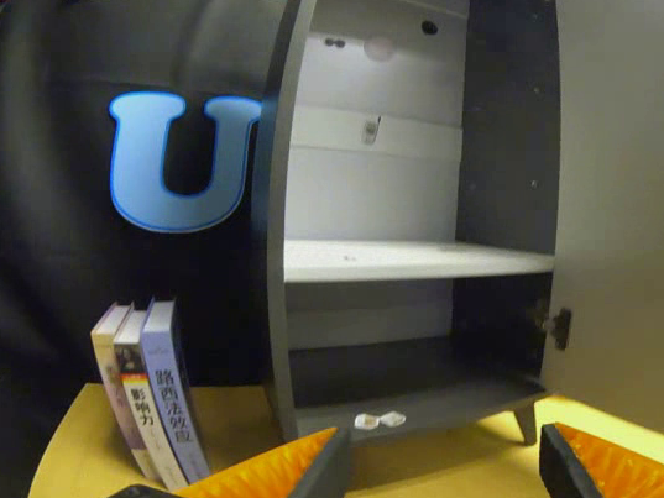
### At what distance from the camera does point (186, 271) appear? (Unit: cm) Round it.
I'd say 72cm.

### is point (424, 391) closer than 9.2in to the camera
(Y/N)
N

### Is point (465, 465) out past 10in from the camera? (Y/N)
Y

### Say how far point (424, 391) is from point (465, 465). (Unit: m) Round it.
I get 0.16m.

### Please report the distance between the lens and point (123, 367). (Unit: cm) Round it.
Close to 38cm.

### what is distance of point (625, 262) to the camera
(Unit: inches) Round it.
It's about 13in away.

